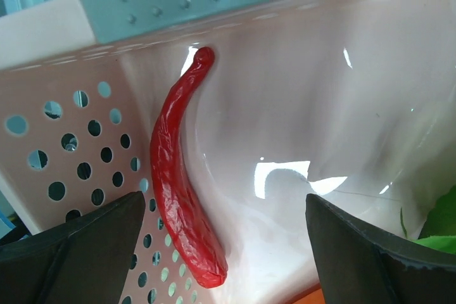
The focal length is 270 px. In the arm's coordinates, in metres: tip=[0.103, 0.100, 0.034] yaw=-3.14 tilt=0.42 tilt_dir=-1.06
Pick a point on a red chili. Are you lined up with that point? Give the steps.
Red chili: at (195, 240)
Spot straight below the gripper: (234, 172)
Error right in the image ≈ -0.017 m
Error up in the image ≈ -0.033 m
Image right, in the arm's axes = (cos(yaw), sin(yaw)) = (cos(-3.14), sin(-3.14)) = (-1.000, -0.002)
Image up, in the arm's axes = (-sin(yaw), cos(yaw)) = (0.002, -1.000)
Move = error right * image right + error up * image up = -0.017 * (-1.000, -0.002) + (-0.033) * (0.002, -1.000) = (0.017, 0.033) m
New position = tip + move = (0.103, 0.100) + (0.017, 0.033) = (0.120, 0.133) m
Length of the move = sqrt(0.017^2 + 0.033^2) = 0.037 m
Lined up (within 0.02 m)? 0.037 >= 0.02, so no
